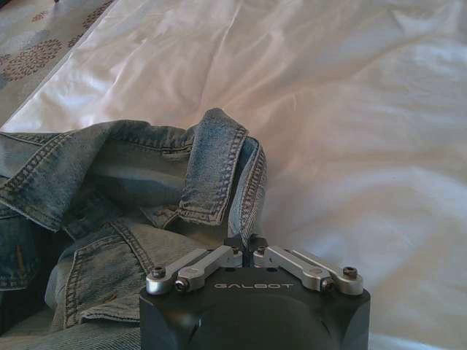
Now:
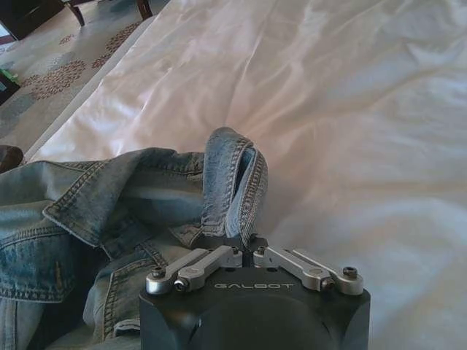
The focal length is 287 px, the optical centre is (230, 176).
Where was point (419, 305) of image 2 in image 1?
[400, 277]
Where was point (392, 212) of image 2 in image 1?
[374, 183]
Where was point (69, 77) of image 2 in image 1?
[44, 57]
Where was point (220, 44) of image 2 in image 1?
[197, 14]
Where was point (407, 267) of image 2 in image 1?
[389, 239]
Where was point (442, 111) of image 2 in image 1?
[427, 78]
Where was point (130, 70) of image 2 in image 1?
[102, 42]
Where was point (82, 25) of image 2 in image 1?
[57, 1]
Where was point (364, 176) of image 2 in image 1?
[346, 147]
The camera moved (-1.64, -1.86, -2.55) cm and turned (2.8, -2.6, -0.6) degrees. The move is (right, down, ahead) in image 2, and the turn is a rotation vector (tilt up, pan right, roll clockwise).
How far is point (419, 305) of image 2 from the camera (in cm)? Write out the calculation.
Match in image 1: (400, 277)
Lens distortion: small
Corrected for the turn = (400, 277) rotated by (-2.8, 2.6, 0.6) degrees = (420, 298)
Shift in y = 298 − 305 = -7 px, too small to triangulate
Depth by eye ≈ 28.0 cm
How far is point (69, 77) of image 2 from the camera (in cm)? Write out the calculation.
Match in image 1: (44, 57)
Lens distortion: small
Corrected for the turn = (44, 57) rotated by (-2.8, 2.6, 0.6) degrees = (66, 74)
Shift in x = 66 − 69 = -3 px, too small to triangulate
Depth by eye ≈ 253.4 cm
